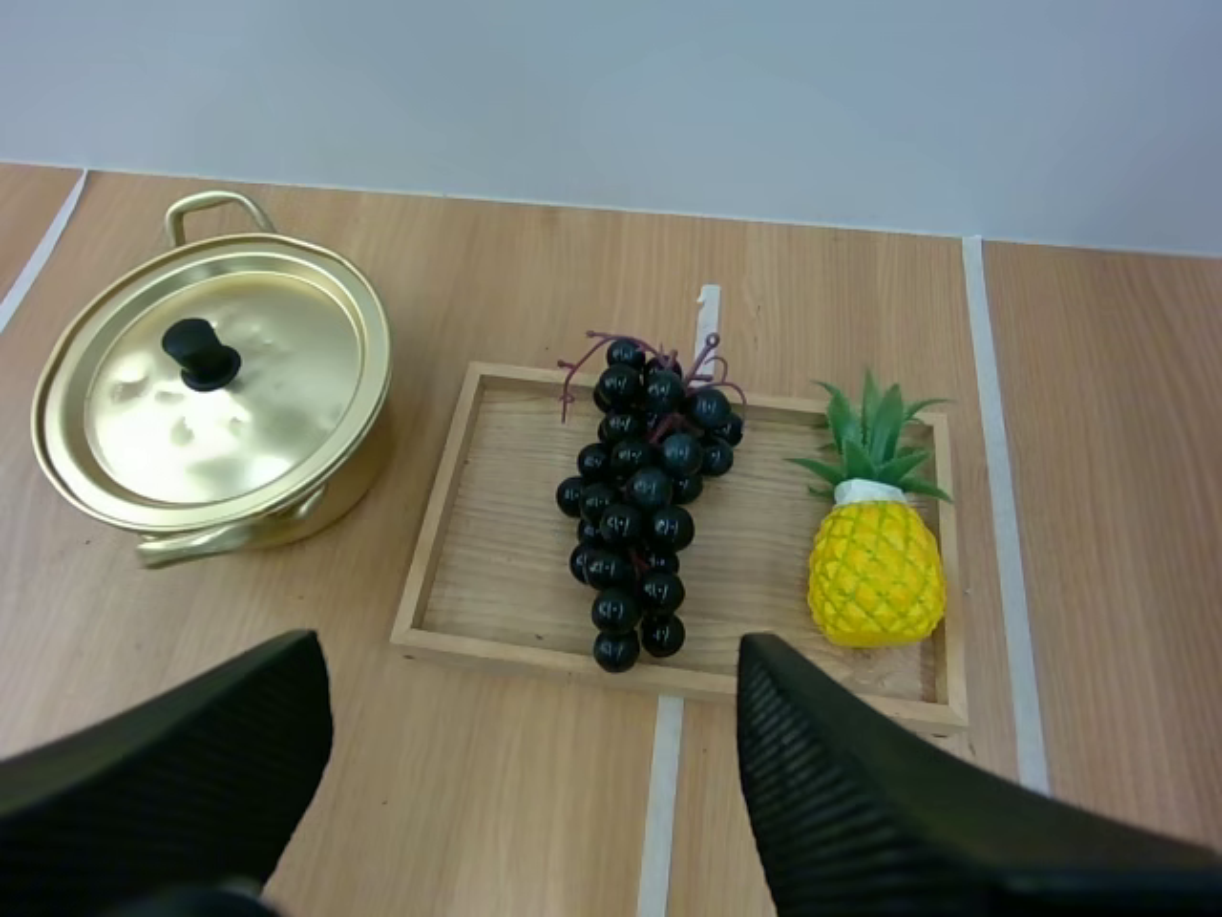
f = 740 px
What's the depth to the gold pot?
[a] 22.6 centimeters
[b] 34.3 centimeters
[b] 34.3 centimeters
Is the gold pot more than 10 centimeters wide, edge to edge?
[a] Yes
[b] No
[a] Yes
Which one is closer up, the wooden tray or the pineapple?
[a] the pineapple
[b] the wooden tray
[a] the pineapple
